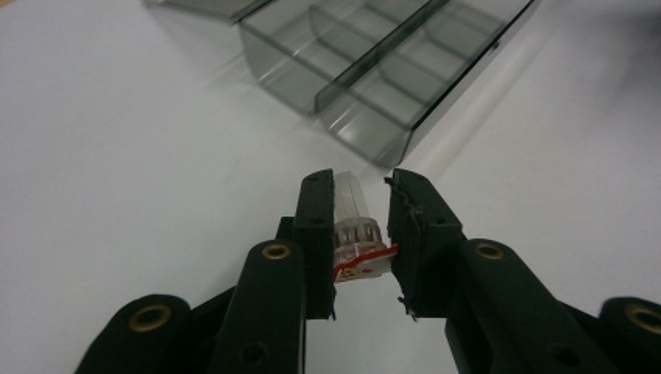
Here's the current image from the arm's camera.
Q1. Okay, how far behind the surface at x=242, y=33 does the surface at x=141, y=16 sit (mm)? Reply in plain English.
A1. Relative to the camera, the surface at x=141, y=16 is deeper than the surface at x=242, y=33 by 67 millimetres.

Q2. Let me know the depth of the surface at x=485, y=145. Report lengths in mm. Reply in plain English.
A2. The depth of the surface at x=485, y=145 is 212 millimetres.

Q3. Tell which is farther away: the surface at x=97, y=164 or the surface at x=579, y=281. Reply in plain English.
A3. Of the two, the surface at x=97, y=164 and the surface at x=579, y=281, the farther is the surface at x=97, y=164.

